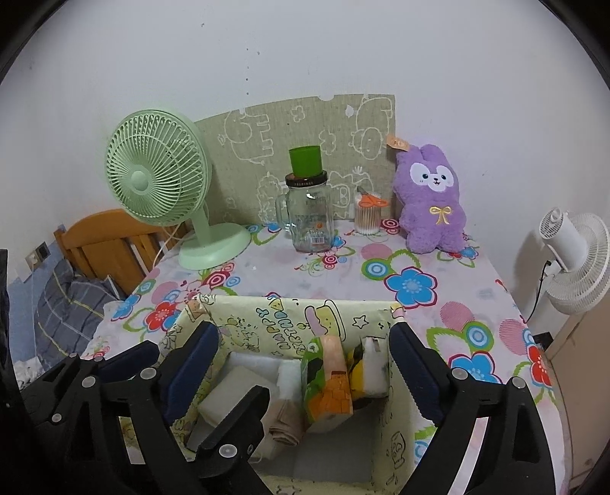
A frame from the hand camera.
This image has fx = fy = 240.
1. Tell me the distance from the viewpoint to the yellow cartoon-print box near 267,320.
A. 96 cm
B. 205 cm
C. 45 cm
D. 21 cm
D
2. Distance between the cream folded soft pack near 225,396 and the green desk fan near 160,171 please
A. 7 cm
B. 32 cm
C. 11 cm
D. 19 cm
B
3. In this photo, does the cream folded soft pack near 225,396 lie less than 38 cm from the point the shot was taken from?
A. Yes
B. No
A
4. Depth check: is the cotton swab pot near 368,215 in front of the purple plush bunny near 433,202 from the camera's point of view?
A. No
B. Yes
A
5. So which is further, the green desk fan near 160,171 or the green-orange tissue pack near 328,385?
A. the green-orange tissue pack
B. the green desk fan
B
